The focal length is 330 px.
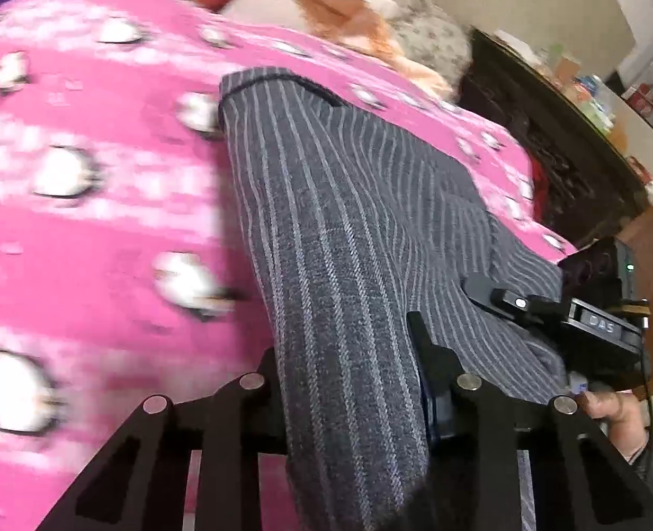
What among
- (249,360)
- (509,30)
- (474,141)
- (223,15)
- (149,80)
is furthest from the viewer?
(509,30)

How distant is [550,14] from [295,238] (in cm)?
174.2

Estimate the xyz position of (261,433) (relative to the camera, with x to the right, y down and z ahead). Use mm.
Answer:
(-18, 44, 75)

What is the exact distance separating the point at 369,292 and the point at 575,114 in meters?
1.00

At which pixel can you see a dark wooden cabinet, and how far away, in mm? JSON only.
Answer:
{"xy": [547, 145], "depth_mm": 770}

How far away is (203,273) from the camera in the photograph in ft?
0.54

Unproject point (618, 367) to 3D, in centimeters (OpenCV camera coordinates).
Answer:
(16.2, 6.3, 12.2)

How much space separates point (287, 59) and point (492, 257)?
11.62 inches

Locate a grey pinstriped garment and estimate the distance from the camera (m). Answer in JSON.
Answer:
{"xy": [352, 226], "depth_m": 0.118}

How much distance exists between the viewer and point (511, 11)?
0.91 meters

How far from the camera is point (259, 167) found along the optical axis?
0.14 m

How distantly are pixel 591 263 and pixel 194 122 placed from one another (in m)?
0.32

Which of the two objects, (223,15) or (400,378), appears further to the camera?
(223,15)

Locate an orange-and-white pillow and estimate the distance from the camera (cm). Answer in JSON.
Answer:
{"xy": [330, 3], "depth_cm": 50.9}

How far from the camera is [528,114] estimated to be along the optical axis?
0.82 meters

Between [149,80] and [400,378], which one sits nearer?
[400,378]

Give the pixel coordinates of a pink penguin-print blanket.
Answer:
(71, 226)

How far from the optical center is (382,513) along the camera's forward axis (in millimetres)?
63

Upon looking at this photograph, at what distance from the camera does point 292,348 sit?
3.62 inches

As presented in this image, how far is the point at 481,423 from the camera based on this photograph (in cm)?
6.6

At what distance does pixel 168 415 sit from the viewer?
74mm
